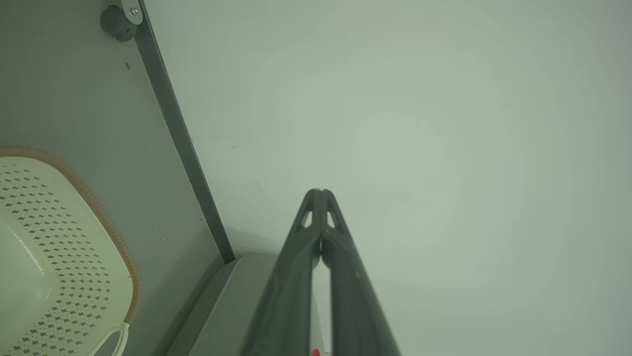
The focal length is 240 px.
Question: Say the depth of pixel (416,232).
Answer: approximately 732 mm

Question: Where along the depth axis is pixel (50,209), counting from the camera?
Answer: approximately 327 mm

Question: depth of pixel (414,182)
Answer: approximately 655 mm

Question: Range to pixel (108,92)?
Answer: approximately 491 mm

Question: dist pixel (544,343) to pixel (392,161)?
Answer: approximately 1012 mm

